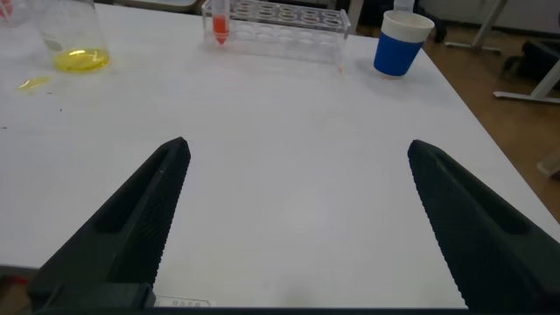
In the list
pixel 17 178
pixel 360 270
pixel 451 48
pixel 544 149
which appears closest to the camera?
pixel 360 270

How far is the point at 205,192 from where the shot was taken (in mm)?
280

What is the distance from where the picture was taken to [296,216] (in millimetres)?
270

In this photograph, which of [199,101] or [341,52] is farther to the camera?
[341,52]

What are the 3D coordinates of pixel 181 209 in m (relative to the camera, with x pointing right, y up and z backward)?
(-0.089, -0.046, -0.264)

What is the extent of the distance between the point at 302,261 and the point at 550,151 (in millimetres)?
2084

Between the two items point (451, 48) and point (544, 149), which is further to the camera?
point (451, 48)

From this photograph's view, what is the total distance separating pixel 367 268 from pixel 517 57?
3284mm

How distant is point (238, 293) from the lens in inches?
8.50

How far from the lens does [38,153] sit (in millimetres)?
294

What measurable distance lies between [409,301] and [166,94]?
37.2 cm

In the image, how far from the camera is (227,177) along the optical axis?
298 millimetres

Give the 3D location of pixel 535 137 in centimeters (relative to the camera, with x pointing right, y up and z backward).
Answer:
(157.0, 13.7, -171.4)

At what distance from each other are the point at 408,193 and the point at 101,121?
36.4 centimetres

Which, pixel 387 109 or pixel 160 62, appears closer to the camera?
pixel 387 109

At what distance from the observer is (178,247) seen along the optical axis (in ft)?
0.78

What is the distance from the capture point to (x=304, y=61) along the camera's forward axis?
51.0 cm

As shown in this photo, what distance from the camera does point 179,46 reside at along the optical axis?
50.6 centimetres

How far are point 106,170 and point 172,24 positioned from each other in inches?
15.92

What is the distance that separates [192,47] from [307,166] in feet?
1.11

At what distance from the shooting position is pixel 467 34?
3042 mm

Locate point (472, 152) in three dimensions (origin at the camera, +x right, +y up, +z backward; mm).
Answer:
(252, 10, -365)

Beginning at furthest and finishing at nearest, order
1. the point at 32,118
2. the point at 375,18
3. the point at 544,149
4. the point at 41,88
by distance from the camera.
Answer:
the point at 375,18 > the point at 544,149 > the point at 41,88 > the point at 32,118
